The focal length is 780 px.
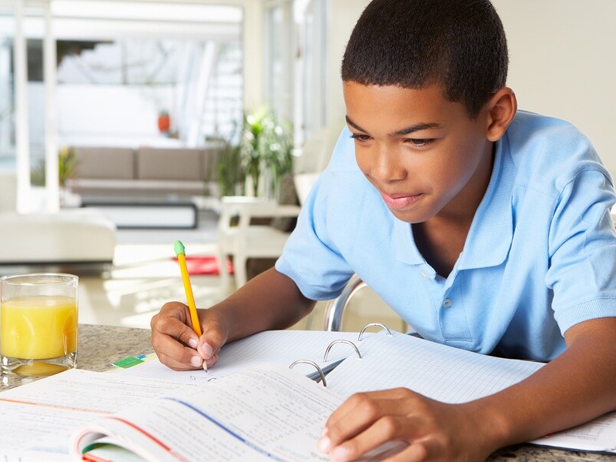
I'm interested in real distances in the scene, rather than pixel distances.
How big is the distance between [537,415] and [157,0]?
7649mm

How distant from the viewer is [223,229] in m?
4.81

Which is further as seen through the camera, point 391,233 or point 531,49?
point 531,49

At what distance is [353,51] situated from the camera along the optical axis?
2.85ft

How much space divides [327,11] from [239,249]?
8.63 ft

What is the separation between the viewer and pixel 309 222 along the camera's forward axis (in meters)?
1.17

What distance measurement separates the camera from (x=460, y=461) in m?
0.62

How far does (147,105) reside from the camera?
12291mm

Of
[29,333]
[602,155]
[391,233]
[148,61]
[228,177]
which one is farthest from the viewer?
[148,61]

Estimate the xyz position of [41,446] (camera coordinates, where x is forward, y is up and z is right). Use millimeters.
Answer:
(627, -172, -211)

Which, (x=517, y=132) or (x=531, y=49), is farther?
(x=531, y=49)

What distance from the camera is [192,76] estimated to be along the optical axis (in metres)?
12.1

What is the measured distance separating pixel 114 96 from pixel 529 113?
11.9 m

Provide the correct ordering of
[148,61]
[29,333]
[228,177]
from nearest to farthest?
1. [29,333]
2. [228,177]
3. [148,61]

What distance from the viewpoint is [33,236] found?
5291 mm

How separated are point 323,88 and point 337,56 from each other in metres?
0.67

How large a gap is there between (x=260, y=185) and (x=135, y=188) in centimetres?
284

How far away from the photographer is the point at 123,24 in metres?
10.6

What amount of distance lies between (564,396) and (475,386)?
0.35 ft

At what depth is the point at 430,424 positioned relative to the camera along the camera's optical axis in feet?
1.99

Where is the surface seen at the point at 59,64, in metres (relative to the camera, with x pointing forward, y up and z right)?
(12.26, 2.59, -3.86)

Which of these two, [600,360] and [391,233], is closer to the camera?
[600,360]

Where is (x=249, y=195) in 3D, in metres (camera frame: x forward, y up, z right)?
(6.95, 0.32, -0.52)
